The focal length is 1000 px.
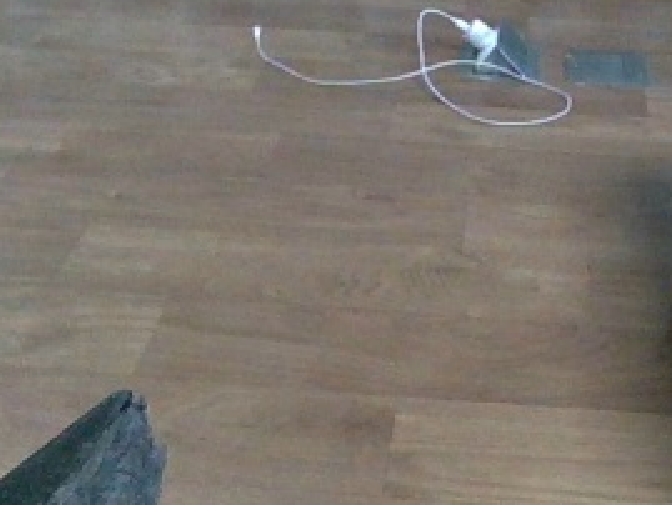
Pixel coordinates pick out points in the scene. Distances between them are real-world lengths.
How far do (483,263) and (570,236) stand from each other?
0.372 feet

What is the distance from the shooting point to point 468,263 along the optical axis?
1037mm

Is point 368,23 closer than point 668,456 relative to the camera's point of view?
No

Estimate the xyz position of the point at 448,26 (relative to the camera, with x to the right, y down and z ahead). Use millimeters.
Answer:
(177, -354, 1546)

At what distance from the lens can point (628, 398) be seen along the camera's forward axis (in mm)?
867

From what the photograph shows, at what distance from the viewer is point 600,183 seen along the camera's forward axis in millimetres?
1160

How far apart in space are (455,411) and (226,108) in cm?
61.7

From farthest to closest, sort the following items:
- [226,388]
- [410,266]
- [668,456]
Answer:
1. [410,266]
2. [226,388]
3. [668,456]

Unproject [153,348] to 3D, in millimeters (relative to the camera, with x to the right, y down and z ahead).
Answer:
(-166, 88, 951)

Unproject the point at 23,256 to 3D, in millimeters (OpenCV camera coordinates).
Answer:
(-318, 3, 1073)

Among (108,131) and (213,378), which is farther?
(108,131)

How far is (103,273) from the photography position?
1.045m

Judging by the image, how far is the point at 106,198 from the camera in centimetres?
115.6

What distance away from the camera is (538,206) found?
3.683 ft

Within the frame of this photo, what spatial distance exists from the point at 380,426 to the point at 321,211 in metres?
0.339

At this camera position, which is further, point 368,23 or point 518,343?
point 368,23

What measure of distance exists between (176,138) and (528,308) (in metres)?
0.521

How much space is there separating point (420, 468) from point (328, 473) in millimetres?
75

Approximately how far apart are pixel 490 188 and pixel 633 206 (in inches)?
6.53

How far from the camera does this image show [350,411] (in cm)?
87.1

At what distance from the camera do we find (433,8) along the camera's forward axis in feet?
5.270

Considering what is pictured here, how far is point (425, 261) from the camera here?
1043 mm

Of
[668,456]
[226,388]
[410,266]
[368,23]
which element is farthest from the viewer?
[368,23]
